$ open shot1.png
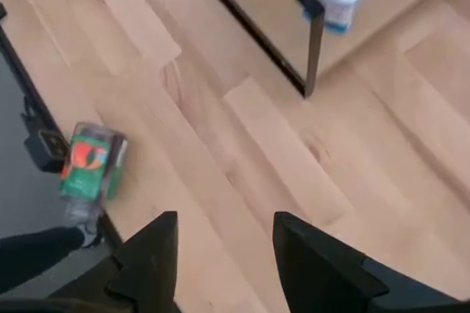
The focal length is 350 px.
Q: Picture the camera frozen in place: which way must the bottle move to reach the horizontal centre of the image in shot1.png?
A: right
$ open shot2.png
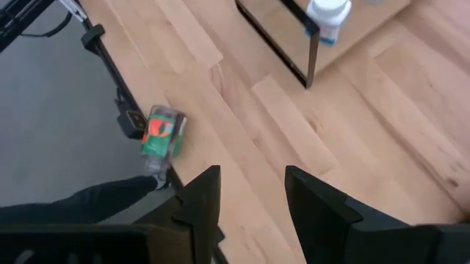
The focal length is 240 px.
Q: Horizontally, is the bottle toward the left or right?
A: left
